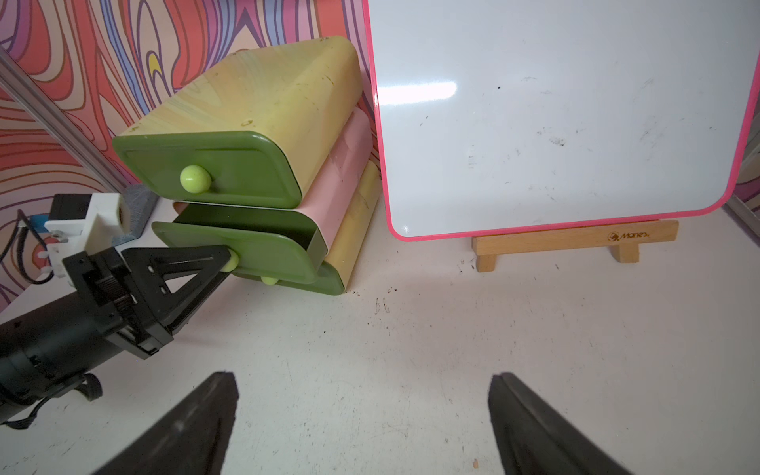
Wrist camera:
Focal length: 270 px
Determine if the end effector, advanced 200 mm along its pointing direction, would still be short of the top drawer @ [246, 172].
no
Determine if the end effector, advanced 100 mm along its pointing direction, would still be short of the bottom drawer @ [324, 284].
yes
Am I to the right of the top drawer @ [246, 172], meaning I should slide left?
yes
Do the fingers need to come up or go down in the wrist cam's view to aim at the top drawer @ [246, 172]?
up
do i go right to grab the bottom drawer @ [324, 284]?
no
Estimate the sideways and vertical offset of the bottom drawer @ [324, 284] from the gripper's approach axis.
left 57 mm; down 117 mm
